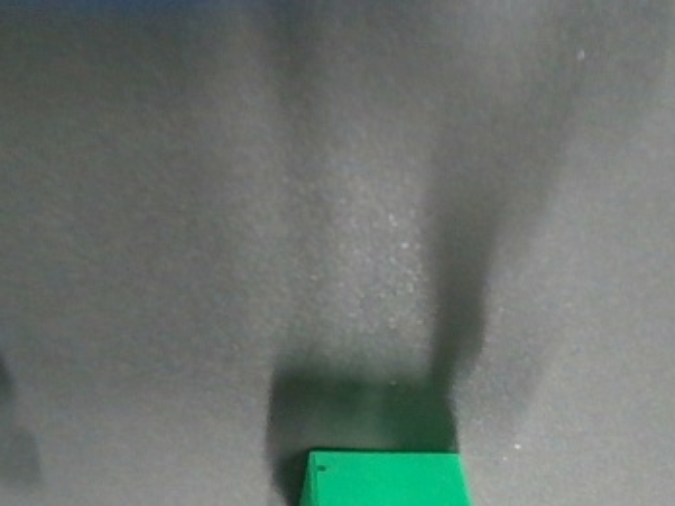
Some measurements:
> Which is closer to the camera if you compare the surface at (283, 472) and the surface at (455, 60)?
The surface at (455, 60)
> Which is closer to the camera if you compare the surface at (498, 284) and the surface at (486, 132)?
The surface at (486, 132)
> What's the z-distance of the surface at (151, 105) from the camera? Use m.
0.106 m
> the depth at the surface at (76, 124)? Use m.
0.107 m
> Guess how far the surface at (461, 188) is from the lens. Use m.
0.119 m
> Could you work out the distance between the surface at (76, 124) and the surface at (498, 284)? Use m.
0.074 m
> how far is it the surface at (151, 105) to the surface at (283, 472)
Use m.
0.095 m
